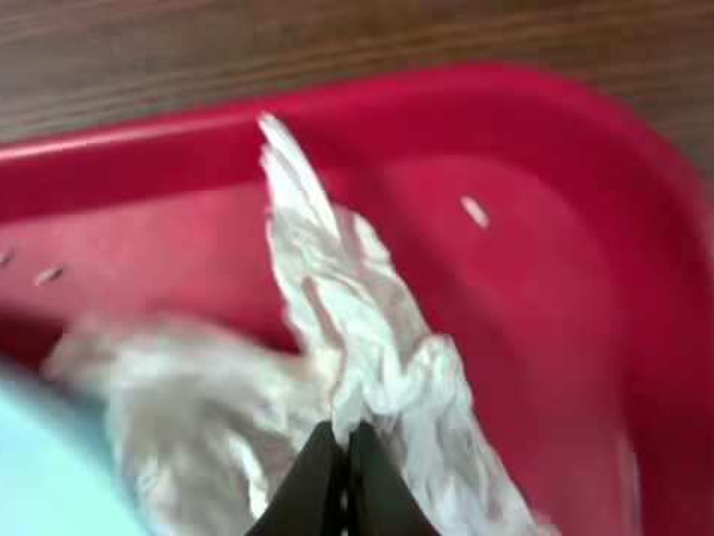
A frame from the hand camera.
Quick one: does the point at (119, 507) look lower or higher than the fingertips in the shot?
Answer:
Lower.
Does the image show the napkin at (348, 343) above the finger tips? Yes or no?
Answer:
Yes.
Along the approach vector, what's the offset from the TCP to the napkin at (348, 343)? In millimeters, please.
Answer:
Approx. 5 millimeters.
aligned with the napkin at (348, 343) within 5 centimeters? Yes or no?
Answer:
Yes
